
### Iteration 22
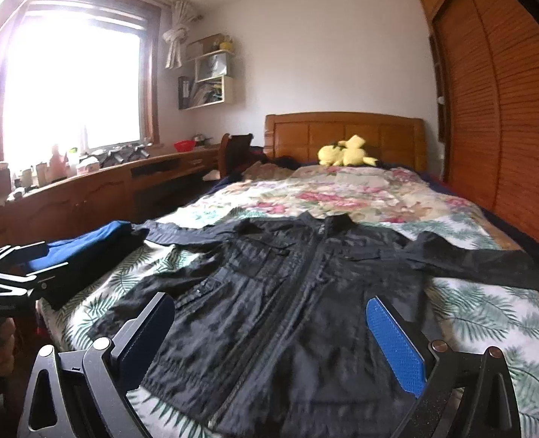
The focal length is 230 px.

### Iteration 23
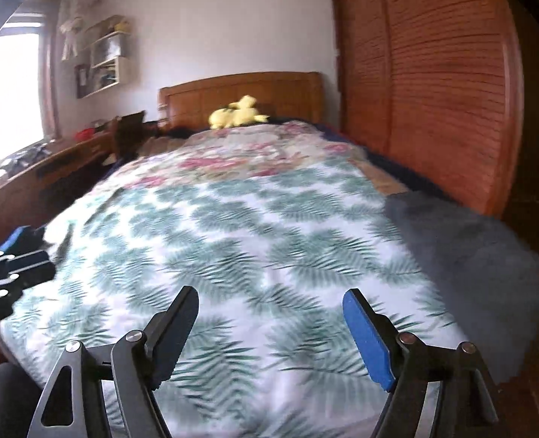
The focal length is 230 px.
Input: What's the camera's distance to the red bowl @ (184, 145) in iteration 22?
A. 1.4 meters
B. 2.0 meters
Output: B. 2.0 meters
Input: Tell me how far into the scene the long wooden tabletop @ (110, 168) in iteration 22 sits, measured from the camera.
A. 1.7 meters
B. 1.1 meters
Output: B. 1.1 meters
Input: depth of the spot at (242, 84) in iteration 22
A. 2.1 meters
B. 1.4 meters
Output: A. 2.1 meters
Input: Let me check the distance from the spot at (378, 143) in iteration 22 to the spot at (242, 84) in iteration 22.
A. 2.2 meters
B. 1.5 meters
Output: B. 1.5 meters
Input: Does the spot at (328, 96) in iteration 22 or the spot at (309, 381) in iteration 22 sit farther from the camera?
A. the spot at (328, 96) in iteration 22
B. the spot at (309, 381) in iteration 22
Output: A. the spot at (328, 96) in iteration 22
